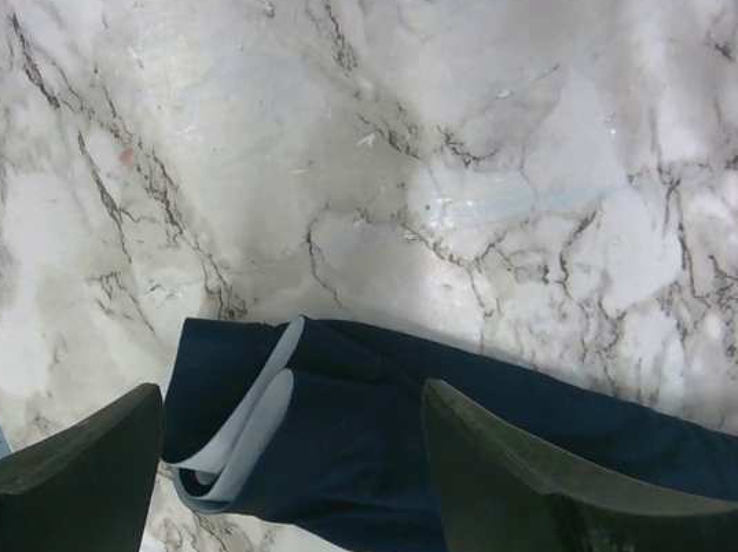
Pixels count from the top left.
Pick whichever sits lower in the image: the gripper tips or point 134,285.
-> the gripper tips
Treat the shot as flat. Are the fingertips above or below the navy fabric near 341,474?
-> above
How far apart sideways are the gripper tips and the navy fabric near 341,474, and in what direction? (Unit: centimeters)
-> 1.6 cm to the right
